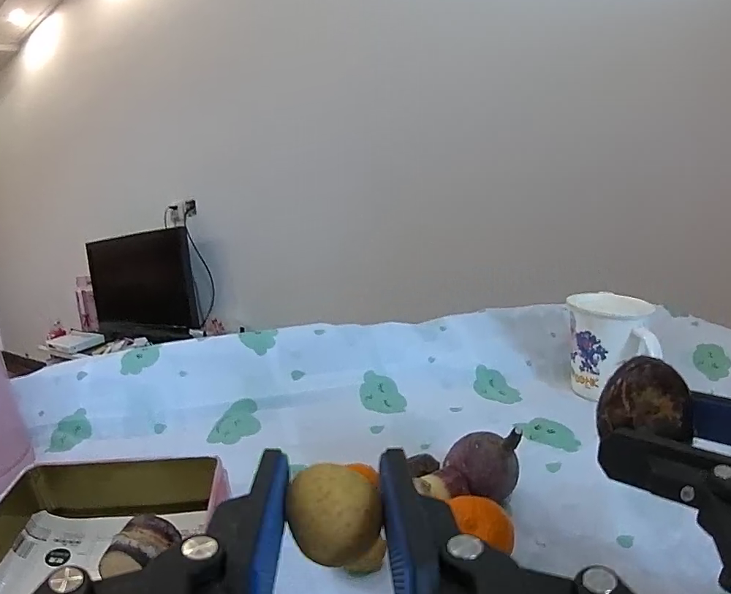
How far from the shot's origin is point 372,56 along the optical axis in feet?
4.613

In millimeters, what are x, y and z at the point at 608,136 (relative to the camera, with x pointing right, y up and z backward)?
(740, 504, -1158)

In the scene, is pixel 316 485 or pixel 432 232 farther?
pixel 432 232

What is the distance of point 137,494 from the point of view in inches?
9.77

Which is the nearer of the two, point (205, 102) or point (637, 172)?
point (637, 172)

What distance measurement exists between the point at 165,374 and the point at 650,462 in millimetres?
428

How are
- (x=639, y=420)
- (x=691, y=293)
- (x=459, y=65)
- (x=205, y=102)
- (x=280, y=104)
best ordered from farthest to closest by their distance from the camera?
(x=205, y=102) → (x=280, y=104) → (x=459, y=65) → (x=691, y=293) → (x=639, y=420)

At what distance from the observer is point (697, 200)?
1070mm

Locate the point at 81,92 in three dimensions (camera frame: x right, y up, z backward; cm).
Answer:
(-163.3, 127.9, -206.1)

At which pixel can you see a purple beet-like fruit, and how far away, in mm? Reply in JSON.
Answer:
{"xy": [481, 472], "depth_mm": 245}

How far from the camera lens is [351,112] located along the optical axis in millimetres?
1474

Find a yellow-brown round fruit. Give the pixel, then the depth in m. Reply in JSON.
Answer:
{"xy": [332, 512], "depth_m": 0.096}

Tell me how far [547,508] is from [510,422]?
12.9cm

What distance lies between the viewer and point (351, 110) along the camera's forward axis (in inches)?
57.97

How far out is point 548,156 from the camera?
49.16 inches

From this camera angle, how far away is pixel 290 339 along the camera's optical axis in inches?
18.53

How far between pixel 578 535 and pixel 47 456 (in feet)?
1.447

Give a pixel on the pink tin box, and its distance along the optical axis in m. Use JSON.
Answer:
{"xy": [126, 479], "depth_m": 0.245}

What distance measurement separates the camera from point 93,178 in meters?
2.105

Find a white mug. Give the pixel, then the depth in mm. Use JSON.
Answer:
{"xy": [605, 344], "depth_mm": 387}

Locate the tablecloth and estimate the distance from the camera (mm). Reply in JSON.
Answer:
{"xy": [324, 384], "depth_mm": 443}

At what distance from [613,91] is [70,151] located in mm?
2732
